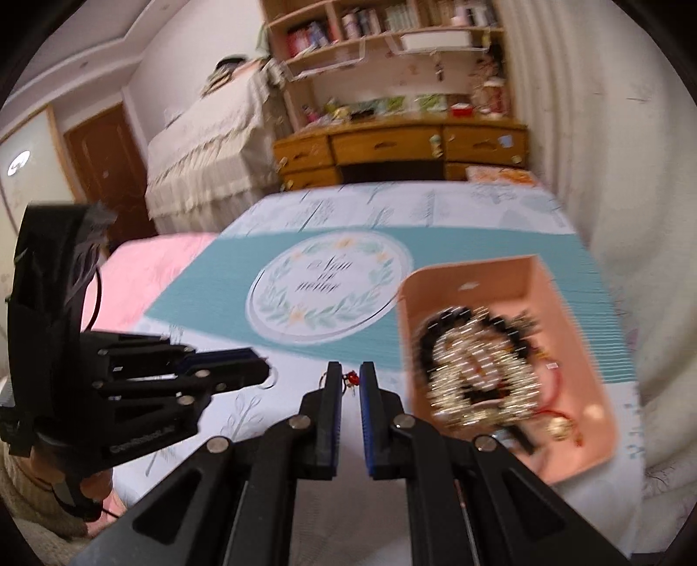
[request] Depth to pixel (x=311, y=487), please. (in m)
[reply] 0.146 m
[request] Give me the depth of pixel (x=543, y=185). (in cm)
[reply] 67.5 cm
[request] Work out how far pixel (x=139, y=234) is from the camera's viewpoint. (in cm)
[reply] 240.8 cm
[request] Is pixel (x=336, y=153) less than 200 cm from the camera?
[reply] yes
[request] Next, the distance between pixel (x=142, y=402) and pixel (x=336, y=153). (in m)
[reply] 1.215 m
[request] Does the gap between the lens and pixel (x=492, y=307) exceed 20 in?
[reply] no
